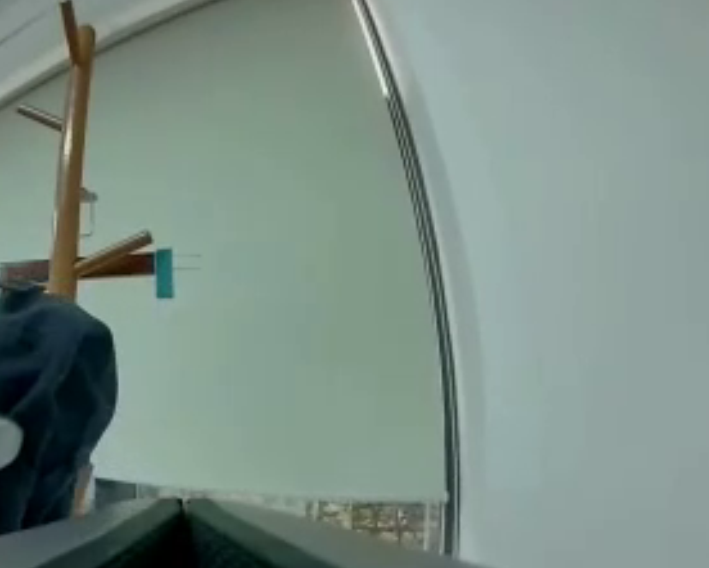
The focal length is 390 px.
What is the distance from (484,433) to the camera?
2.167 feet

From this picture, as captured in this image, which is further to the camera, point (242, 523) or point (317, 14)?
point (317, 14)

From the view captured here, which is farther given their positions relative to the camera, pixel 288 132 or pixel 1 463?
pixel 288 132

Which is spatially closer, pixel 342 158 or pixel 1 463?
pixel 1 463

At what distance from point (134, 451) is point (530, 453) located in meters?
0.89

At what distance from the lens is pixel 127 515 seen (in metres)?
0.08

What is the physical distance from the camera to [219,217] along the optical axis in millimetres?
1007

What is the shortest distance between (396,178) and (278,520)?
981mm

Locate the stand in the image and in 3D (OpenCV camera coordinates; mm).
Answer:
[70,155], at (-335, -174, 382)

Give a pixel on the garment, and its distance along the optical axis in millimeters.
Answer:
(32, 397), 128 millimeters

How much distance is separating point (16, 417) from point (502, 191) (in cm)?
79.3

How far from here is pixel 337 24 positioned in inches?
45.68

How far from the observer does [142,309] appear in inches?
37.47

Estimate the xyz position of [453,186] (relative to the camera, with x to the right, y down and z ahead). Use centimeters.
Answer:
(18.7, -17.7, 76.2)

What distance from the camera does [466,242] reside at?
734mm

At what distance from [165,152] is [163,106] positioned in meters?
0.20

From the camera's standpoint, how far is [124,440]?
85.6 cm

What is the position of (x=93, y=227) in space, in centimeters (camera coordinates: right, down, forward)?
(-80.4, -20.1, 103.5)

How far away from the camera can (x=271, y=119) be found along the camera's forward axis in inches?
42.51
